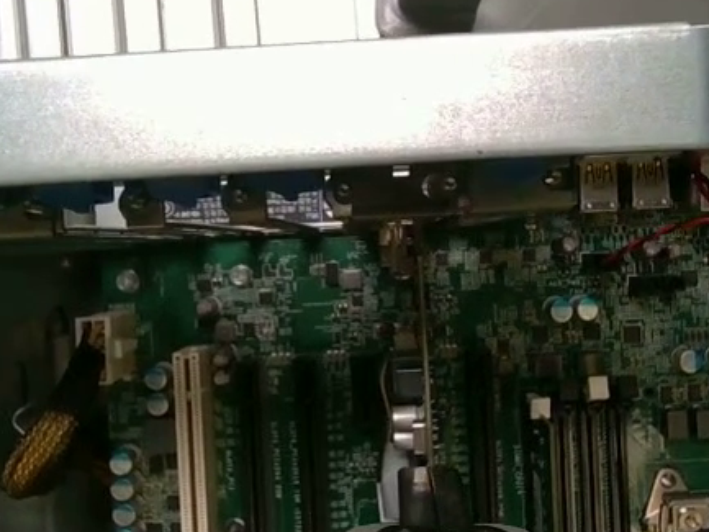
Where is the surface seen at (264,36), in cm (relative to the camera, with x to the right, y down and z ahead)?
(-3.4, -8.7, 24.2)

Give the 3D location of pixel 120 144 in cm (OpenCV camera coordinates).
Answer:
(-3.1, -1.6, 8.6)

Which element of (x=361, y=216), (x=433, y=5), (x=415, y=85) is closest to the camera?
(x=415, y=85)

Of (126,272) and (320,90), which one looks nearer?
(320,90)

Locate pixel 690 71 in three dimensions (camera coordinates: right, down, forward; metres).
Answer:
(0.044, -0.026, 0.082)

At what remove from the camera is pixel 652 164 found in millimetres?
214

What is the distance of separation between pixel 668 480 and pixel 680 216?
9.6cm

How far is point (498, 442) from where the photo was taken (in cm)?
23.4

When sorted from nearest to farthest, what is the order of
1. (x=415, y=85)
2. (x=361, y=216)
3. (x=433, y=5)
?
1. (x=415, y=85)
2. (x=361, y=216)
3. (x=433, y=5)

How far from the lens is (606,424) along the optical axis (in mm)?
228

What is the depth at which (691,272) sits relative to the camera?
0.229 m

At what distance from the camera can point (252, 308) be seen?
0.238 meters

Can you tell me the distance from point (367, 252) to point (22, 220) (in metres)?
0.128

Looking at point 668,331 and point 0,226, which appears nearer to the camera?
point 0,226

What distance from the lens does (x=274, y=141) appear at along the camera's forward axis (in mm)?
85

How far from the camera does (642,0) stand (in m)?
0.235

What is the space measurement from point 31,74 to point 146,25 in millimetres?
174

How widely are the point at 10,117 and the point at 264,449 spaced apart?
0.577 feet

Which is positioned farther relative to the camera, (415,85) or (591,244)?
(591,244)

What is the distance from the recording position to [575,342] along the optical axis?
232mm

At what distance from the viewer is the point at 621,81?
8.2 centimetres

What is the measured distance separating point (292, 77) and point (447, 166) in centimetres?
4.6

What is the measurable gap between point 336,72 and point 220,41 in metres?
0.173
